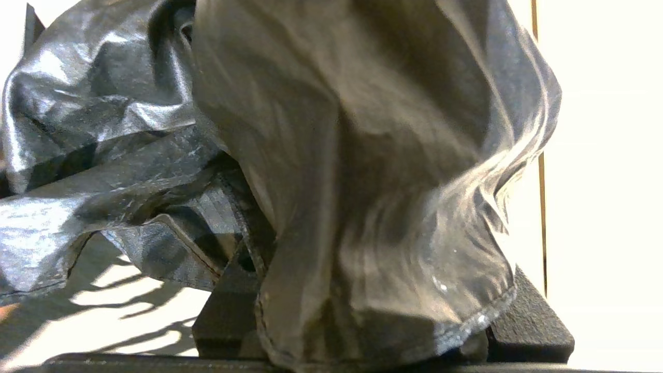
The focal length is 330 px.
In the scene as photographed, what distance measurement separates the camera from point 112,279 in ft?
2.432

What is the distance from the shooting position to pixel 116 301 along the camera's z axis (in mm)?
777

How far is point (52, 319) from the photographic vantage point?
2.595 feet

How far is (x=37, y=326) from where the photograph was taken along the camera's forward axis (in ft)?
2.606

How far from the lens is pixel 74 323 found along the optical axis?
2.643 feet

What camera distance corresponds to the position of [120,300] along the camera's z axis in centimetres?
77.5
